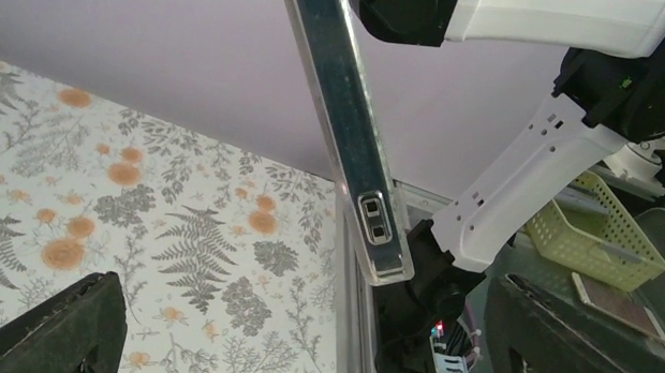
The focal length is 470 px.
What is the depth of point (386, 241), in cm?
10.3
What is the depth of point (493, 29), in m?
0.309
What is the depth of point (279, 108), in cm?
79.0
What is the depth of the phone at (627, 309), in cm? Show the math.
True size ≈ 16.0 cm
Opposite edges: (574, 283), (659, 326)
Size in the image = √((659 - 574)² + (326 - 283)²) = 95 px
Depth = focal length × true size / size in the image = 470 × 16.0 / 95 = 79.2 cm
